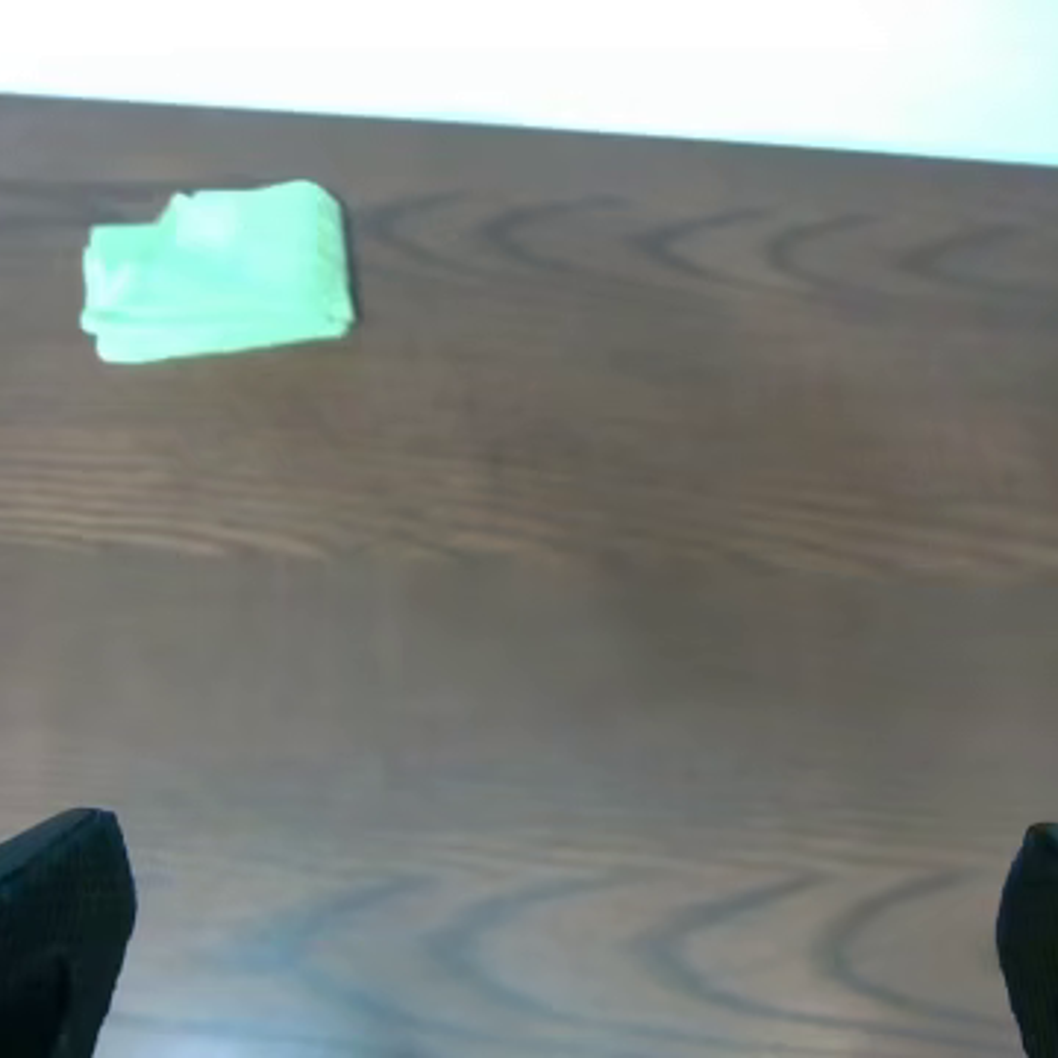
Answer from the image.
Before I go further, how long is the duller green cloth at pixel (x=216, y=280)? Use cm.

~16.3 centimeters

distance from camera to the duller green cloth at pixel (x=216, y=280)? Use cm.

~60.3 centimeters

